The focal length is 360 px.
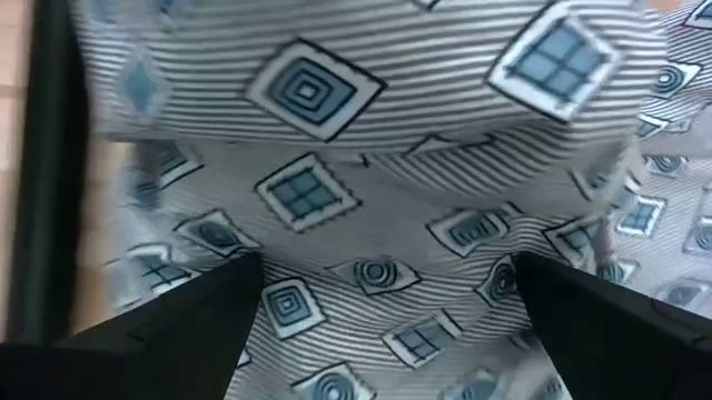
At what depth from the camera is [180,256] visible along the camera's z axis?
10.3 cm

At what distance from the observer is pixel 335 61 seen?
6.2 centimetres

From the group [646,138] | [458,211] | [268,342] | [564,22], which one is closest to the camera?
[564,22]

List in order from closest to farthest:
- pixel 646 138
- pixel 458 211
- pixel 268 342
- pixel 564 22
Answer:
pixel 564 22
pixel 458 211
pixel 268 342
pixel 646 138

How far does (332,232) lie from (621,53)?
0.220 feet

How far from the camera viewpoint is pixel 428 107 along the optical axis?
6.2cm

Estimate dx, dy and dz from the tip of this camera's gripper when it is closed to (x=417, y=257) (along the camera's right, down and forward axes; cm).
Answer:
(0.5, -0.5, -1.8)

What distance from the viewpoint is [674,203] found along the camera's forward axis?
0.15 metres

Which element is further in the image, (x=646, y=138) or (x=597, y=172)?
(x=646, y=138)

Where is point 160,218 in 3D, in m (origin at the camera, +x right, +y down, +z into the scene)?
(-0.057, 0.004, 0.103)

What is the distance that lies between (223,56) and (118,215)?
0.08 metres

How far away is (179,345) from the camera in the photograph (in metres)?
0.07

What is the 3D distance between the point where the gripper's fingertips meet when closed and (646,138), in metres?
0.13

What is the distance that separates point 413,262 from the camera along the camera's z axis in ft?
0.30

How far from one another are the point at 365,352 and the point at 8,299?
0.17 m

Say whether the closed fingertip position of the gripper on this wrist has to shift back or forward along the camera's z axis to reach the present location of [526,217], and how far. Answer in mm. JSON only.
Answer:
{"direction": "back", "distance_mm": 22}

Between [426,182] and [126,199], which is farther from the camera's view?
[126,199]

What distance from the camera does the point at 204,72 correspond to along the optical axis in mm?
68

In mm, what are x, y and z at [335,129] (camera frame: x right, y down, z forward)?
(-4, -14, 68)

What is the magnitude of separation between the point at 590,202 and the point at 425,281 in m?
0.04

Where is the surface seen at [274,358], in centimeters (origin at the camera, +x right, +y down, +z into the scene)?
(-2.5, 4.5, 10.5)

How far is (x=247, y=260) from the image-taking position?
97 millimetres

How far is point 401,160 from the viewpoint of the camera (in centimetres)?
7.2

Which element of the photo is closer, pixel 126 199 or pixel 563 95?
pixel 563 95

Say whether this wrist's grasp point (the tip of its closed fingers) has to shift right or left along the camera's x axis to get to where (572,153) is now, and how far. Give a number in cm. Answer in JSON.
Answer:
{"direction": "right", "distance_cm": 2.9}

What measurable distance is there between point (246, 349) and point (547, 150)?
9.6 cm

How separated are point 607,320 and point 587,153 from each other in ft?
0.12
